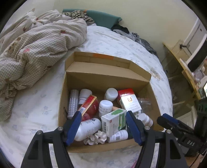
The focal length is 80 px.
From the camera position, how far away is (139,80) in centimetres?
24.9

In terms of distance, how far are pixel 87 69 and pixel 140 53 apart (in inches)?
24.02

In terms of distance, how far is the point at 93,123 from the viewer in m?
0.177

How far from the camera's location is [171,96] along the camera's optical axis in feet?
1.366

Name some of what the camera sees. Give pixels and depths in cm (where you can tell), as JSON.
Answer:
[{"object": "small white bottle", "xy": [145, 119], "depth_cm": 20.9}, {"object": "large white bottle", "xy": [89, 128], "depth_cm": 16.0}, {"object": "clear ridged tube", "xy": [74, 103]}, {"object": "cardboard box", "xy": [102, 80], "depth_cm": 22.9}, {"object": "red-and-white pack", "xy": [129, 100], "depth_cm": 25.0}, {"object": "bed", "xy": [38, 110], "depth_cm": 19.5}]

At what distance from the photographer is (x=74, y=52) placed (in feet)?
1.022

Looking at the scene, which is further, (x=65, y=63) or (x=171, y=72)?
(x=171, y=72)

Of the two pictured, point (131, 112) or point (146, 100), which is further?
point (146, 100)

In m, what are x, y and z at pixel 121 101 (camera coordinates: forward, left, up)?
(0.256, -0.055, -0.036)

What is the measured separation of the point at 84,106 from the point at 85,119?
0.111 ft

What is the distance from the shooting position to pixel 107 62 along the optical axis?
14.58 inches

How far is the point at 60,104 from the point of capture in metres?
0.139

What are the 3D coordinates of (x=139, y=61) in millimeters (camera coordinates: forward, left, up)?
(508, -254, 214)

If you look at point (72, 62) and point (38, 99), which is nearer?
point (38, 99)

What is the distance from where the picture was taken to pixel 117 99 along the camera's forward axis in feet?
0.892

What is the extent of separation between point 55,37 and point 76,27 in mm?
209

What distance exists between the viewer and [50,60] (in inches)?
8.30

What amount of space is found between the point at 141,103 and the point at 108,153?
0.695 feet
